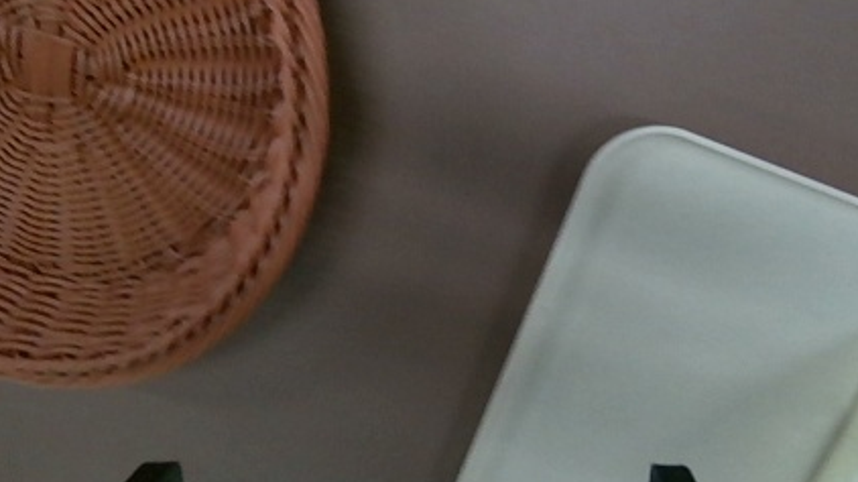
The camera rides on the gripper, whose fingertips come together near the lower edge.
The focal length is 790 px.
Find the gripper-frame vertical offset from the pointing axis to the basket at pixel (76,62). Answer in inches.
Up 3.6 inches
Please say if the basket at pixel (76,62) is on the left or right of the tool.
Left
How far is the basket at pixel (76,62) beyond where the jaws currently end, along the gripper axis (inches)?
Approx. 8.8 inches
